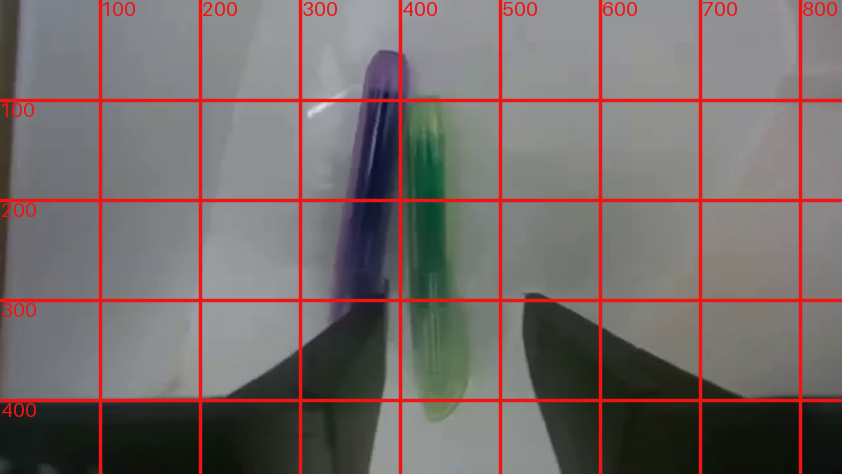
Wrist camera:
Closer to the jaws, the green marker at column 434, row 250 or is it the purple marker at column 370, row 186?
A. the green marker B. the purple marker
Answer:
A
